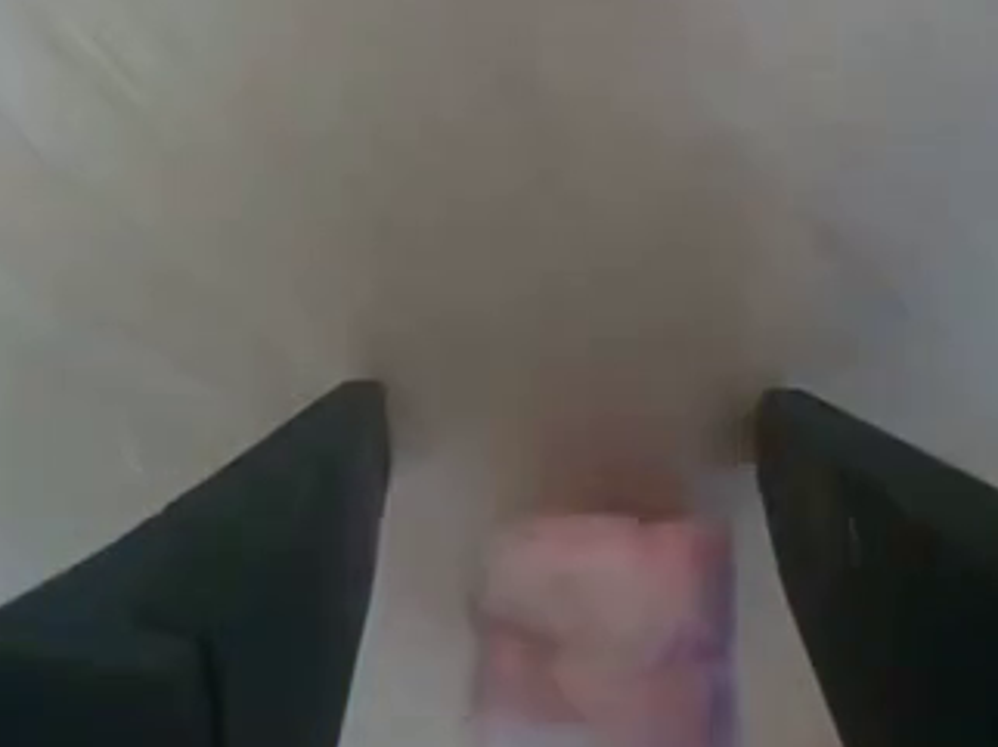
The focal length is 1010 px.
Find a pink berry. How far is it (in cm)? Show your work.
Location: (605, 652)
Edges: (472, 675), (736, 675)
Size in pixels = 736 - 472 = 264 px
Physical size ~ 2.7 cm
Depth = focal length * physical size / size in pixels = 1010 * 2.7 / 264 = 10.3 cm
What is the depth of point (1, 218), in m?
0.096
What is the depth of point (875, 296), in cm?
9.8
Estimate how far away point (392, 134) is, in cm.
9.4
